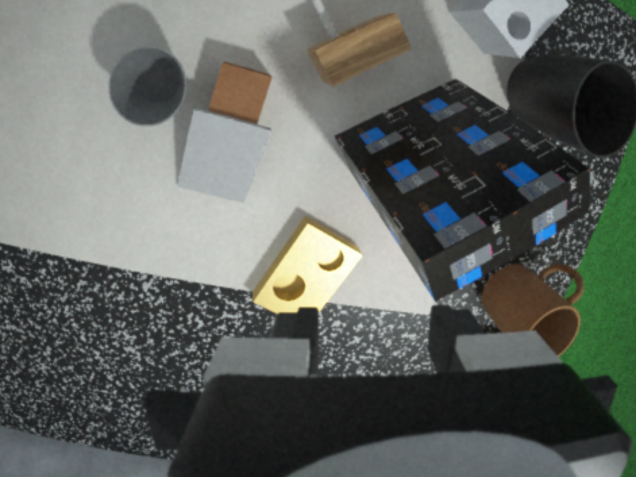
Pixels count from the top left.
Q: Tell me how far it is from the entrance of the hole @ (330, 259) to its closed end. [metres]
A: 0.010 meters.
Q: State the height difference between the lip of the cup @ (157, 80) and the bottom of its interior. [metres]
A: 0.057 meters.
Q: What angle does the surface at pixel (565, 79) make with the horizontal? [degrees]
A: 89 deg.
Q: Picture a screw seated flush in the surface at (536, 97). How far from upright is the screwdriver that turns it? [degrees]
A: 87 deg.
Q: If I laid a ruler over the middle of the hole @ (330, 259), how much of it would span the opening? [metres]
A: 0.030 meters.
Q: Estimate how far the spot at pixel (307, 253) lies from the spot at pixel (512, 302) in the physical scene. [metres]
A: 0.251 meters.
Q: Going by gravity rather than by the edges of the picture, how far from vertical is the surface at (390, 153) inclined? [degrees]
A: 13 deg.
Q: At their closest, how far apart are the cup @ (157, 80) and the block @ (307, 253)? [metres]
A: 0.173 meters.
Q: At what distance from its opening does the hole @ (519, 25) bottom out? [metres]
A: 0.024 meters.
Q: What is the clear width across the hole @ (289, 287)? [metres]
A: 0.036 meters.
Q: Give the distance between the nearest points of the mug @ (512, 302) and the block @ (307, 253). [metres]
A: 0.189 meters.
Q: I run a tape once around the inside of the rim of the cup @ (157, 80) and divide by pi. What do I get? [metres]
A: 0.064 meters.
